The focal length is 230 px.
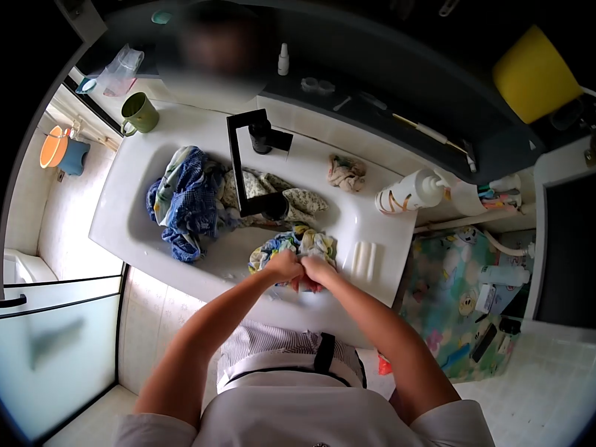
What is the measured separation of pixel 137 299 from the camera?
1.247m

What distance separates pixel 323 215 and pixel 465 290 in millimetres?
538

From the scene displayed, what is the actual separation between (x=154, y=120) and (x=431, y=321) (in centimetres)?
106.8

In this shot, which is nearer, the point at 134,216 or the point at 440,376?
the point at 440,376

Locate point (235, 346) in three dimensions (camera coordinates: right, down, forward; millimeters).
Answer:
(-140, 275, 445)

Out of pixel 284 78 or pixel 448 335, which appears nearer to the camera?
pixel 284 78

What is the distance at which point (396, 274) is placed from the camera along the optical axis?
0.533 meters

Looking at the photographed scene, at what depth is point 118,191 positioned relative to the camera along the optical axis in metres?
0.492

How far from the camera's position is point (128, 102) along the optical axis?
444 millimetres

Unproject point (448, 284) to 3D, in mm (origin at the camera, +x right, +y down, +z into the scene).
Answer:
(499, 204, 621)

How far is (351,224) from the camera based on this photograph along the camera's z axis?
0.572 m

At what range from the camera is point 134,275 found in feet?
4.173

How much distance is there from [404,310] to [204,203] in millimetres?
845

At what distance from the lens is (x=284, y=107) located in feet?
1.576

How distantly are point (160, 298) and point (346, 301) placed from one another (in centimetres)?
137.2

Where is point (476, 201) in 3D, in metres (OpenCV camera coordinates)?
(0.419, -0.050, 0.415)

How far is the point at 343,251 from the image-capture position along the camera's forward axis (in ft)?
1.875

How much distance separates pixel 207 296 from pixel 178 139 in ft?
1.372

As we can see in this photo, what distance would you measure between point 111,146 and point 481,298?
6.894 ft

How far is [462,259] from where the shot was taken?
60.0 cm
